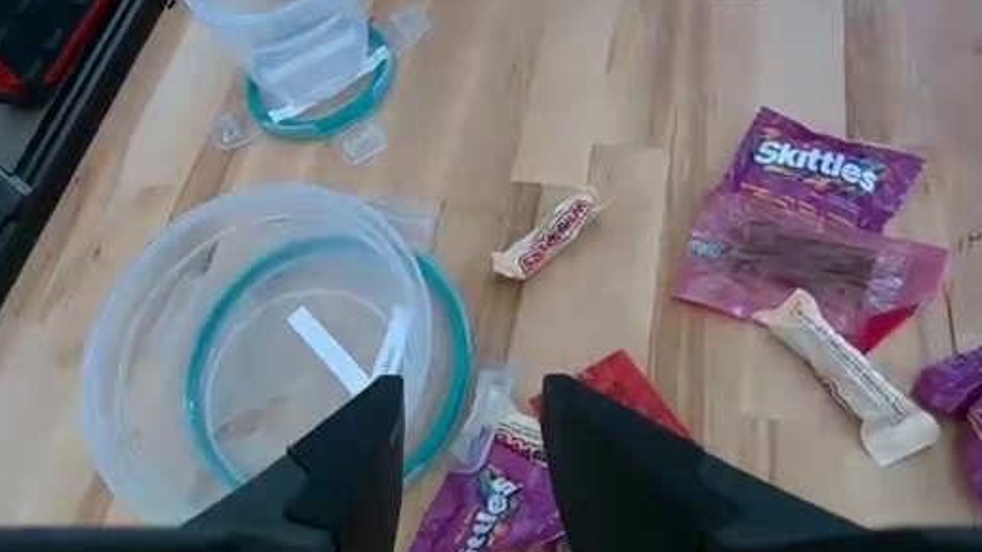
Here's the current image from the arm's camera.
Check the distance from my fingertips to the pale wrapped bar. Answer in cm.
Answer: 25.3 cm
